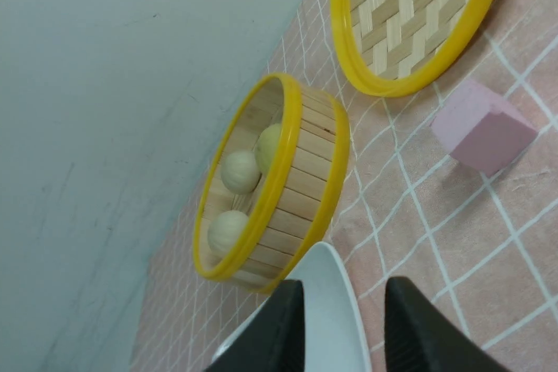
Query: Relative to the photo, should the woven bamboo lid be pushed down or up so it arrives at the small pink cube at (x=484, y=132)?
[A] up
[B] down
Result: [B] down
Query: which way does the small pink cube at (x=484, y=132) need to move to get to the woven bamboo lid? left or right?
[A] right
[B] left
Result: [B] left
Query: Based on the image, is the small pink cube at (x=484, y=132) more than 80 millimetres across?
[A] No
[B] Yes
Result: [A] No
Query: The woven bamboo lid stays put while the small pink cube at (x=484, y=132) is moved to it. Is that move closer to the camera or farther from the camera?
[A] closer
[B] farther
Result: [B] farther
